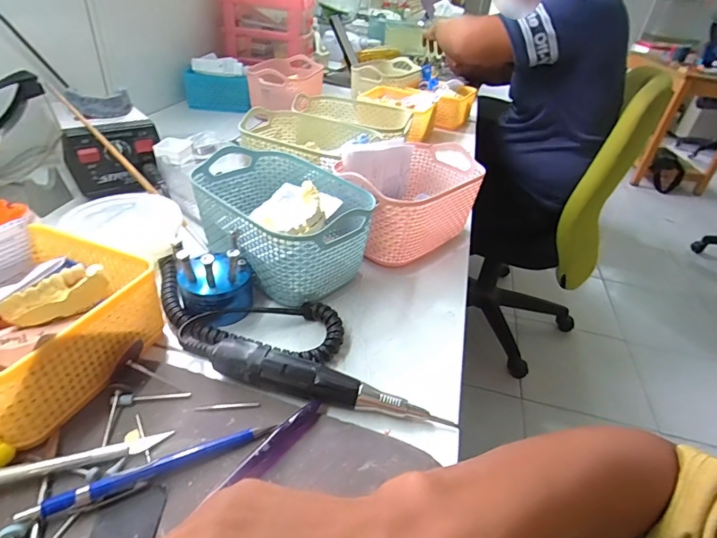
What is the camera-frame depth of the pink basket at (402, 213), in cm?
48.2
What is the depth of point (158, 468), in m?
0.242
